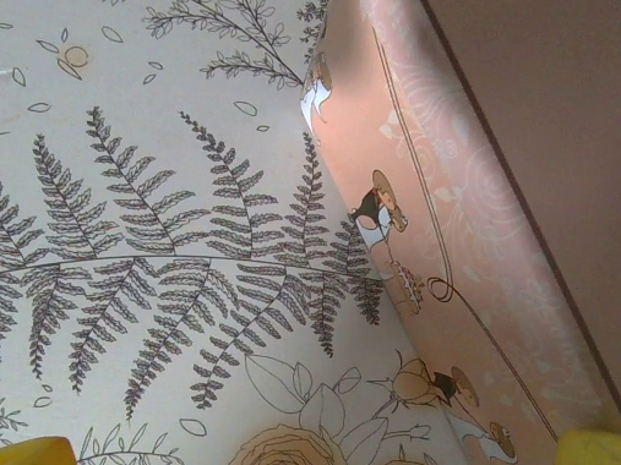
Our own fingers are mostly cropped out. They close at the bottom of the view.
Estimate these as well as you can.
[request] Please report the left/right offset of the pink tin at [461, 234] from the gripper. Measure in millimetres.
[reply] 33 millimetres right
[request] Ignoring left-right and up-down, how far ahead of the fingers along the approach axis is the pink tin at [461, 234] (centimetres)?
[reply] 3.2 centimetres
